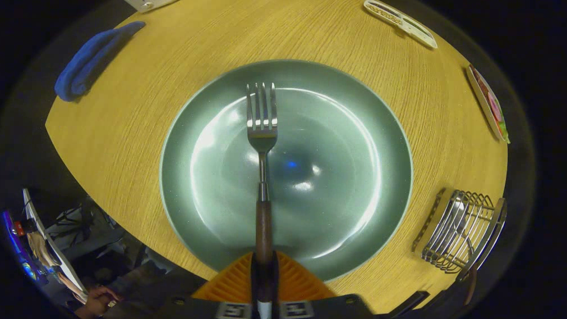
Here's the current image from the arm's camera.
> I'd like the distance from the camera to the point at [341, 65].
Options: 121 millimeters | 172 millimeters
172 millimeters
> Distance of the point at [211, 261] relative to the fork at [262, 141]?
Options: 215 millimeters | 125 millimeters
125 millimeters
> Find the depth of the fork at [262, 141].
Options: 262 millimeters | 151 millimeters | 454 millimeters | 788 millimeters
151 millimeters
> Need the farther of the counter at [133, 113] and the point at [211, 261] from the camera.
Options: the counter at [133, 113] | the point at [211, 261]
the counter at [133, 113]
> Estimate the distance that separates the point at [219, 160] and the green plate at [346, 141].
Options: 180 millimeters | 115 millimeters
115 millimeters
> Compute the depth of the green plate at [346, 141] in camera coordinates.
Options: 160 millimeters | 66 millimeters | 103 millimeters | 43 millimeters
160 millimeters
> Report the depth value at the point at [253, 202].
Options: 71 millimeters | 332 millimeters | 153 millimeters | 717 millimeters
153 millimeters
